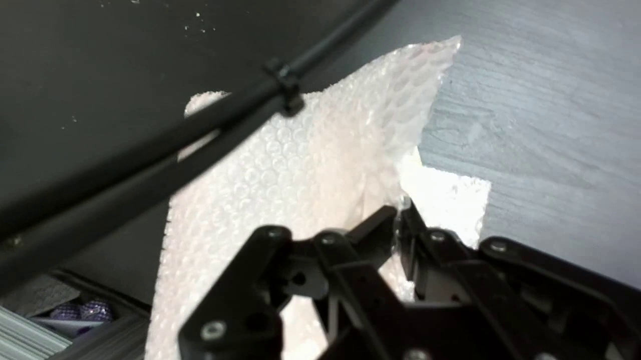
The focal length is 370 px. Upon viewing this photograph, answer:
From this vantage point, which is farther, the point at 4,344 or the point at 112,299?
the point at 112,299

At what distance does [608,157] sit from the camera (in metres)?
0.312

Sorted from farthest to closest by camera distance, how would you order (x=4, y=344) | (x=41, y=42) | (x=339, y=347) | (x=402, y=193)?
(x=41, y=42) → (x=4, y=344) → (x=402, y=193) → (x=339, y=347)

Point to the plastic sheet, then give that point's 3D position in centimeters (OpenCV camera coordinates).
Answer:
(270,189), at (-4.3, 0.7, 30.1)

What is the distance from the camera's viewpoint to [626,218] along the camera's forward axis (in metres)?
0.312

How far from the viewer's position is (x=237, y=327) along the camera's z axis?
0.283 feet

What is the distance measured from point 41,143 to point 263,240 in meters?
0.349

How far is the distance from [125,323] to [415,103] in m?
0.382

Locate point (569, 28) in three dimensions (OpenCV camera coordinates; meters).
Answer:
(0.211, -0.131, 0.315)

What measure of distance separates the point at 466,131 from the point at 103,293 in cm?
37.1

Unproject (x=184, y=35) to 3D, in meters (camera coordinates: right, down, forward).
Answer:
(-0.130, -0.137, 0.344)

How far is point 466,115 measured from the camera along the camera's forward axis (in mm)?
321

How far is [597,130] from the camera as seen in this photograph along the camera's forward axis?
31.3 cm

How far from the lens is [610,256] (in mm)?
313

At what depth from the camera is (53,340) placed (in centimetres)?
31.8

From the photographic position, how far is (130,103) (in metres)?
0.348

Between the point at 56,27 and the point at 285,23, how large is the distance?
22.3cm

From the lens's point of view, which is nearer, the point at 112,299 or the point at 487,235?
the point at 487,235
